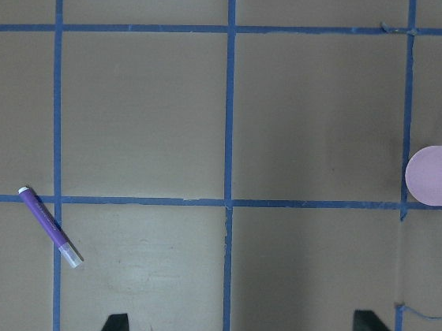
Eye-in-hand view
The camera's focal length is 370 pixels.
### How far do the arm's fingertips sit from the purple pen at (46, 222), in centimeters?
43.1 cm

